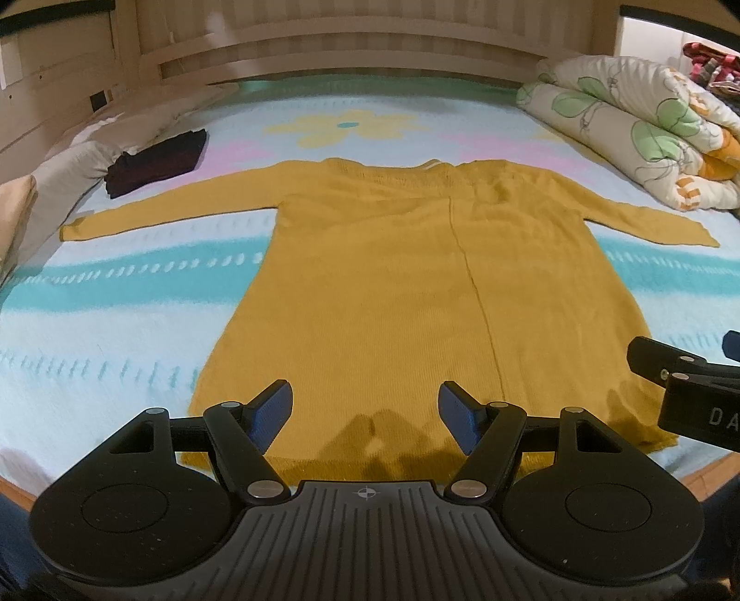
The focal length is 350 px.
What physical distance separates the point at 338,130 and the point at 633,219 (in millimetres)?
554

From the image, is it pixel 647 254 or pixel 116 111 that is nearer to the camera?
pixel 647 254

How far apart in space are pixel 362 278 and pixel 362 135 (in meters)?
0.42

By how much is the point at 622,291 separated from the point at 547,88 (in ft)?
2.45

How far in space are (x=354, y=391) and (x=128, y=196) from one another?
54.2 cm

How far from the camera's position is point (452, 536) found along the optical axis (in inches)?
1.92

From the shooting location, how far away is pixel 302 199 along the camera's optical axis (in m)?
0.40

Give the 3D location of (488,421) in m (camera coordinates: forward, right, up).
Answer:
(0.101, 0.039, -0.034)

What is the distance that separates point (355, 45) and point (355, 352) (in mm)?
1181

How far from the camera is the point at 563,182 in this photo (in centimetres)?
43.1

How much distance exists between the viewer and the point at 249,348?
0.25 metres

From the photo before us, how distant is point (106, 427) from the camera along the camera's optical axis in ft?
0.63

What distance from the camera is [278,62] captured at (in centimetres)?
94.8

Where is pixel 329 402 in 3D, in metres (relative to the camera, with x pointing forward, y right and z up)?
(0.219, -0.024, -0.058)

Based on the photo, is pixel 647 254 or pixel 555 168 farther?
pixel 555 168

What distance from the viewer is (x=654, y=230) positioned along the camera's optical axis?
15.09 inches

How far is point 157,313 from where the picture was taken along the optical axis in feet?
0.90

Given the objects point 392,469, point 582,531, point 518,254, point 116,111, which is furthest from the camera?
point 116,111

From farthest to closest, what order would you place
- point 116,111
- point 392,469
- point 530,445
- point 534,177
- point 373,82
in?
point 373,82, point 116,111, point 534,177, point 392,469, point 530,445

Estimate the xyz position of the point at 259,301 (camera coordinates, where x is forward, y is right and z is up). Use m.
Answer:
(0.284, -0.091, 0.010)

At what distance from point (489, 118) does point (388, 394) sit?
782mm

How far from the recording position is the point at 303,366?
0.24 m

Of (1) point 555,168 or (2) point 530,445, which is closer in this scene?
(2) point 530,445
